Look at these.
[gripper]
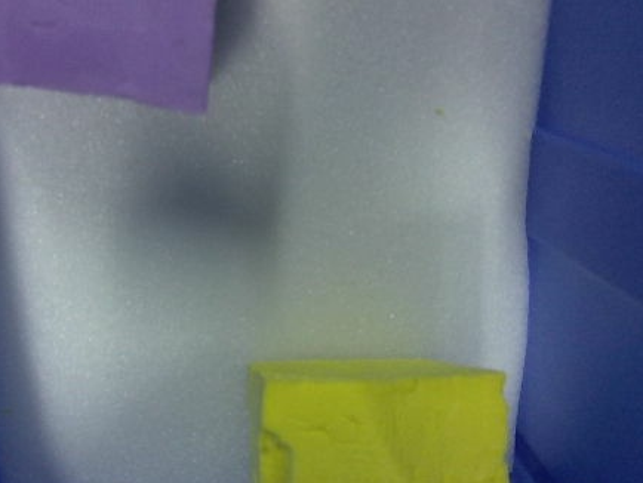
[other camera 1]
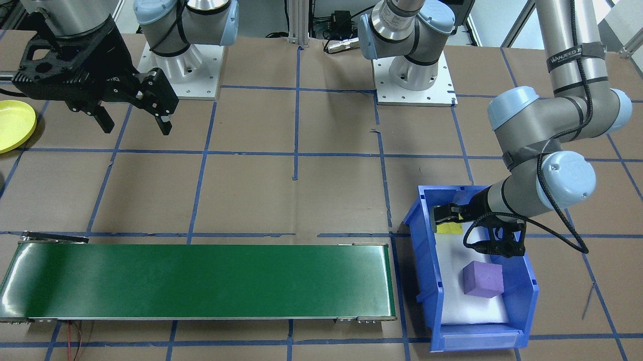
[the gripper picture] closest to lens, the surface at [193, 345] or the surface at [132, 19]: the surface at [132, 19]
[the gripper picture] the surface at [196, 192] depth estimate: 19.6 centimetres
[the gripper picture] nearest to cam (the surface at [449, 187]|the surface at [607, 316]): the surface at [607, 316]
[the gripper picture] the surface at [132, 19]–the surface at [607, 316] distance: 13.3 centimetres
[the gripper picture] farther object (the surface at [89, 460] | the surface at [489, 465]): the surface at [89, 460]
